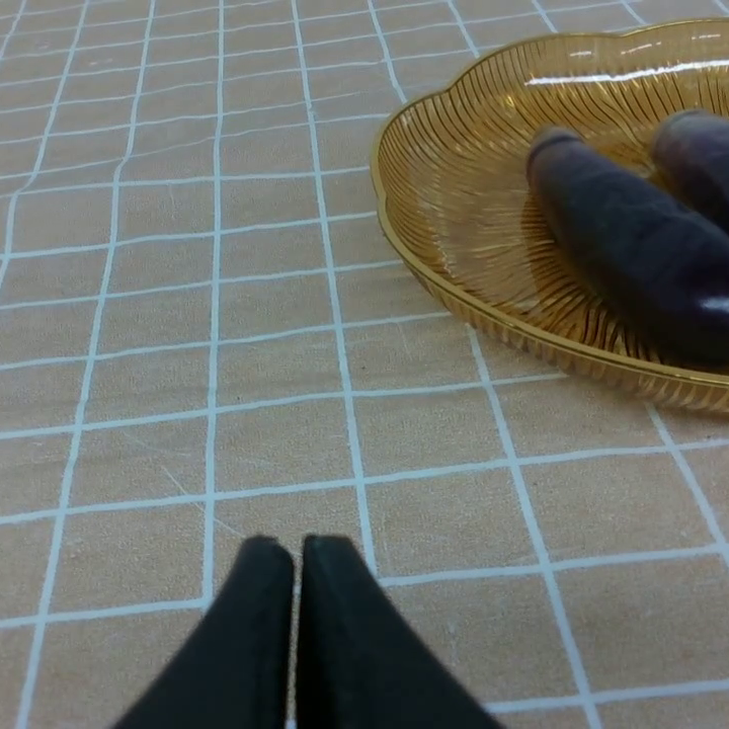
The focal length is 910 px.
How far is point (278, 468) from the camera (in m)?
0.295
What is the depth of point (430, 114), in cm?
39.5
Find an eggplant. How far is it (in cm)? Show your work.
Location: (673, 276)
Edges: (605, 302), (683, 204)
Size in pixels = √((683 − 605)² + (302 − 204)²) = 125 px
Actual size ≈ 4.2 cm
Distance from the camera = focal length × actual size / size in pixels = 910 × 4.2 / 125 = 30.6 cm
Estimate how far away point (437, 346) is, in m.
0.330
